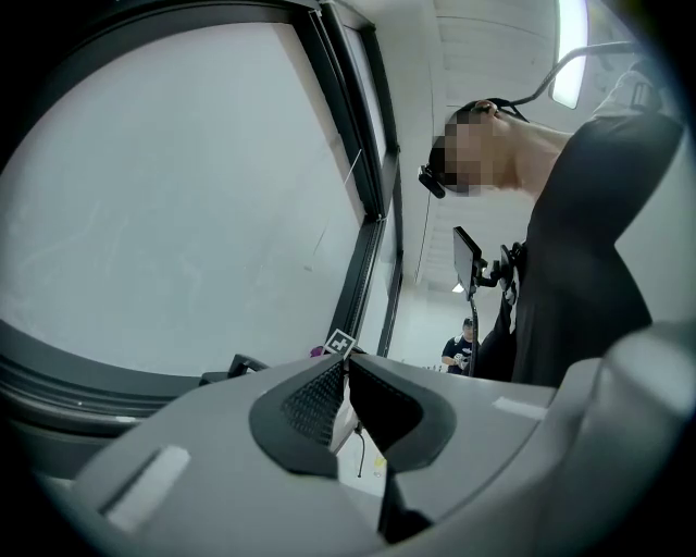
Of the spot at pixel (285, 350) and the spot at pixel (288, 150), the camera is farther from the spot at pixel (285, 350).
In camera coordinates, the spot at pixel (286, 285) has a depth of 379 millimeters.
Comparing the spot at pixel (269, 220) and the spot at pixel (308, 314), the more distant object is the spot at pixel (308, 314).
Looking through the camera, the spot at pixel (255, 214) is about 268 millimeters away.
